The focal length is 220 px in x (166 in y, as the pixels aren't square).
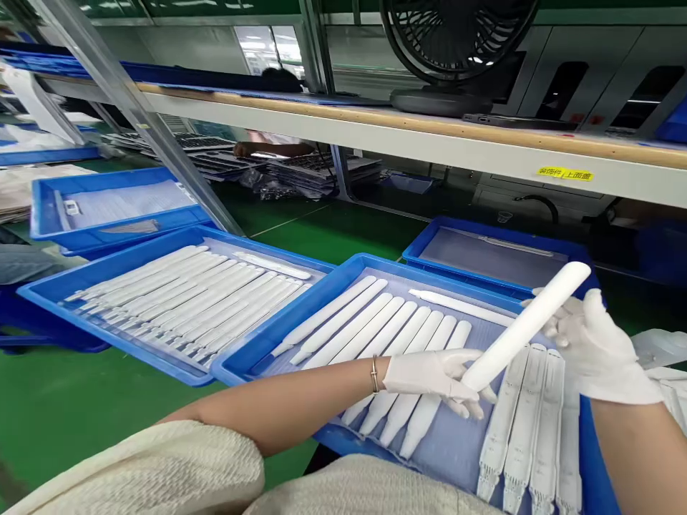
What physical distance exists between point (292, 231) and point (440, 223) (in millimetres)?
754

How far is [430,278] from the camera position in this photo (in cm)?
53.7

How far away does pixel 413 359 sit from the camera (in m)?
0.28

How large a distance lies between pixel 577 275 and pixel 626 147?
0.18 meters

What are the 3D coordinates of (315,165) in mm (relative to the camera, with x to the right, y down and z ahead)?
(-125, -611, 1218)

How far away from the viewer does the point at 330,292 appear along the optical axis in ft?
1.80

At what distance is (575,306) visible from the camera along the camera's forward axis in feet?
0.72

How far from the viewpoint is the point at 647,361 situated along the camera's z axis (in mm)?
276

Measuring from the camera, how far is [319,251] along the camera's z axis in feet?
4.19

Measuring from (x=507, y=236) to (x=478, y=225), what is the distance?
12.2cm

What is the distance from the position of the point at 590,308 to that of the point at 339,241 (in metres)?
1.11

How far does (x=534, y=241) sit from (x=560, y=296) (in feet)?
2.05

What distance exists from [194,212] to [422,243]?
754 mm

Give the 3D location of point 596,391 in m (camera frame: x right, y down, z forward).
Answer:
(0.263, 0.193, 0.167)

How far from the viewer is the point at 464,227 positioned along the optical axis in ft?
2.53

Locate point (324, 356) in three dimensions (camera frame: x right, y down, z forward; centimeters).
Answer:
(-3.0, 23.8, 43.5)

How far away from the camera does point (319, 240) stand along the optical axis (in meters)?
1.25

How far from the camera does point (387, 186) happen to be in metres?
1.84
